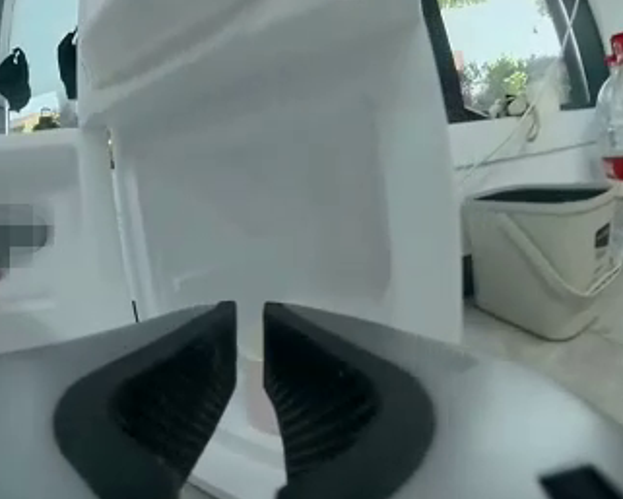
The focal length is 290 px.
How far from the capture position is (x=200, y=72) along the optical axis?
153mm

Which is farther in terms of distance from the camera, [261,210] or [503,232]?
[503,232]

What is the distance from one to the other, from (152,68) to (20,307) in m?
0.29

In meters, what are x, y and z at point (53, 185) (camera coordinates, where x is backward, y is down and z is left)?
(-0.222, -0.051, 0.262)

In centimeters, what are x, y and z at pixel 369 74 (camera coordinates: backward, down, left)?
(-14.8, -9.7, -3.7)

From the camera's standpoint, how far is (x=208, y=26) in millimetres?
126

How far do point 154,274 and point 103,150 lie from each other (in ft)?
0.46

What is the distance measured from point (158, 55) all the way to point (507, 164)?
777 millimetres

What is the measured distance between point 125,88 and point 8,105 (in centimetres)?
125.1

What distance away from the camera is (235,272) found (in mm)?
376

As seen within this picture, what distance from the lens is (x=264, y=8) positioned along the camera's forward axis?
0.11 metres

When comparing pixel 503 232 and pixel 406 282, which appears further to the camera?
pixel 503 232

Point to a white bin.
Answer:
[548, 251]

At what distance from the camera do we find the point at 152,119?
21.9 centimetres

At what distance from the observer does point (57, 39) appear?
2.165 feet

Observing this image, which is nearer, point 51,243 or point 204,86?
point 204,86

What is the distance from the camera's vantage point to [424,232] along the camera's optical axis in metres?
0.17

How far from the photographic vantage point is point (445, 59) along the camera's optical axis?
0.78 m
